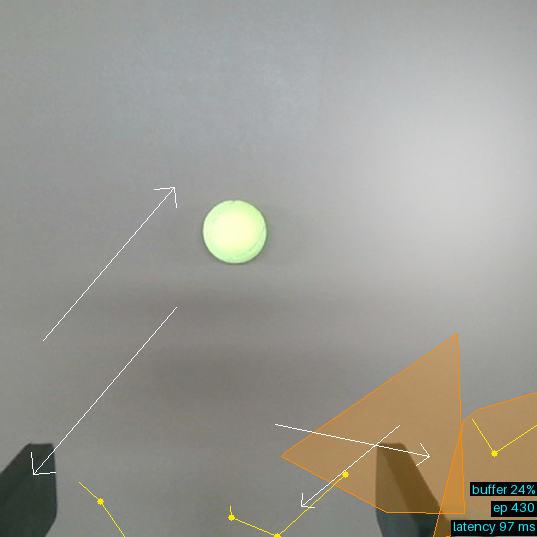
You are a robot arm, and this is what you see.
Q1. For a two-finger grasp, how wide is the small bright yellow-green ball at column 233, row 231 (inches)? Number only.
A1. 2.7

